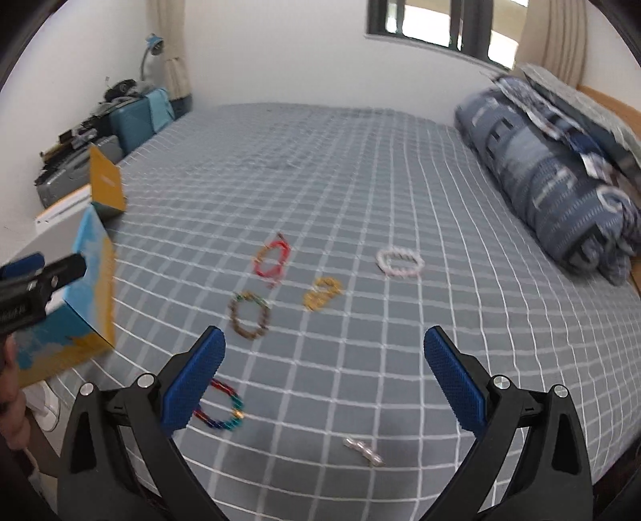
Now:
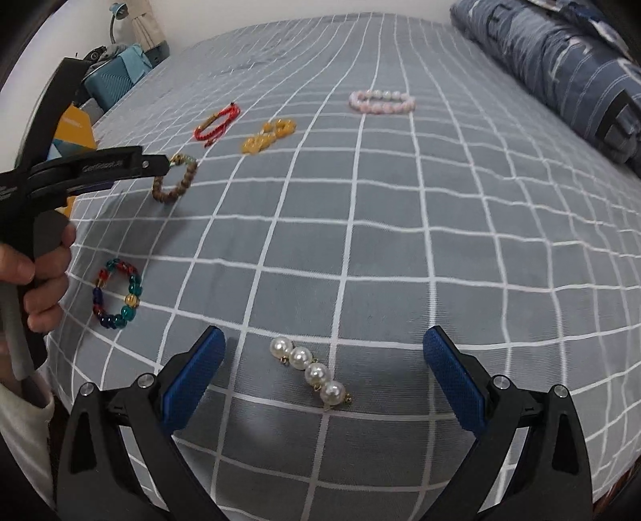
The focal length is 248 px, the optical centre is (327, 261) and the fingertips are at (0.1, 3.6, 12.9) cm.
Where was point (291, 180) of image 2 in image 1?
[345, 342]
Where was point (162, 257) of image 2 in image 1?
[257, 384]
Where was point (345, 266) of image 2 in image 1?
[380, 400]
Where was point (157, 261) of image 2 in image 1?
[254, 387]
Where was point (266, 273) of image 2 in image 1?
[338, 404]
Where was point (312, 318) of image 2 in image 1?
[364, 426]
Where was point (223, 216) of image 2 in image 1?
[303, 363]
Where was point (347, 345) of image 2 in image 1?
[383, 439]
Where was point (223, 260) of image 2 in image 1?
[309, 394]
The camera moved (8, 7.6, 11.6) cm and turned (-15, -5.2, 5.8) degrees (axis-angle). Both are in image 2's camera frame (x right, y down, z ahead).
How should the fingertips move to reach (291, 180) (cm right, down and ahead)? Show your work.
In image 1: (345, 342)
Lens distortion: too large to triangulate
Estimated depth ~ 17.6 cm
Right of the camera ~ -2.7 cm
Down from the camera ~ -6.0 cm
Offset = (right, down, depth) - fingertips = (-2.7, -6.0, 17.6) - (0.1, 3.6, 12.9) = (-2.8, -9.6, 4.7) cm
If I closed now, would that point be between the fingertips? no
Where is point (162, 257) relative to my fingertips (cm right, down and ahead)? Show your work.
In image 1: (257, 384)
Lens distortion: too large to triangulate
Estimated depth ~ 15.2 cm
Right of the camera ~ -12.1 cm
Down from the camera ~ -0.3 cm
Offset = (right, down, depth) - fingertips = (-12.1, -0.3, 15.2) - (0.1, 3.6, 12.9) = (-12.2, -3.9, 2.3) cm
If I closed now, would that point be between the fingertips? no
